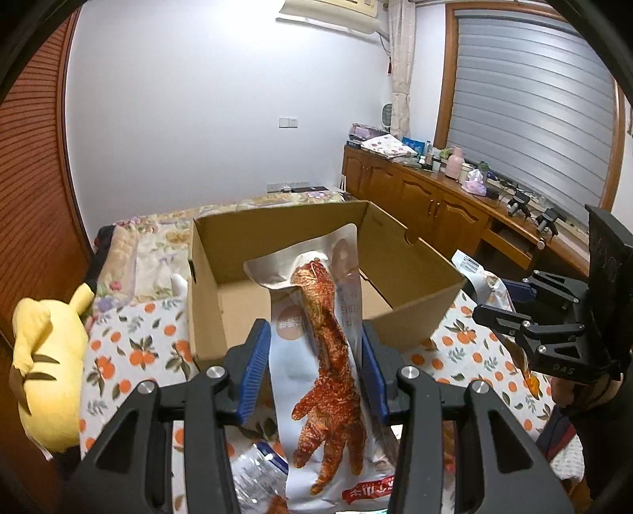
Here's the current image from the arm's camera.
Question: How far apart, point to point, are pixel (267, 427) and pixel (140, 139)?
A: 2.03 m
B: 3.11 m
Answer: A

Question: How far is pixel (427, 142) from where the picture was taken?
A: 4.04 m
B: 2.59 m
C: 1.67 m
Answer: C

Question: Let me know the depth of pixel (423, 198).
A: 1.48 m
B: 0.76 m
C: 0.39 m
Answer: A

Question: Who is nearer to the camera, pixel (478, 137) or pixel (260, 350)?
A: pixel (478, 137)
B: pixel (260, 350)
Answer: B

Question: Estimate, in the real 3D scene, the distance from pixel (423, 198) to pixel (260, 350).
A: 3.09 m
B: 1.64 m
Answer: B

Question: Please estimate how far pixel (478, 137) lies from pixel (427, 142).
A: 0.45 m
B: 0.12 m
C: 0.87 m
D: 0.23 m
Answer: A

